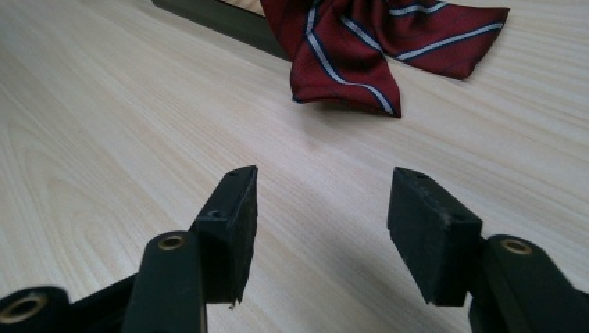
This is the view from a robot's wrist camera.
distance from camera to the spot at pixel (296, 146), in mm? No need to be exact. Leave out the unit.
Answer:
171
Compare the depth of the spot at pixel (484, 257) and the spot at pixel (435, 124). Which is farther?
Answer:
spot at pixel (435, 124)
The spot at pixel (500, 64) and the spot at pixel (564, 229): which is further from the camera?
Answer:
spot at pixel (500, 64)
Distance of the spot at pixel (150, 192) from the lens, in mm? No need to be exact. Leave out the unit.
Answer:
175
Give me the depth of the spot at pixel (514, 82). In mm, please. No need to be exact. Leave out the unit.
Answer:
164
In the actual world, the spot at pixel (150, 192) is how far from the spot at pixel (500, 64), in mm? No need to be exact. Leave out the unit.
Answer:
214
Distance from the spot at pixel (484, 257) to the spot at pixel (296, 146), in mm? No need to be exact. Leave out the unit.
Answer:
116
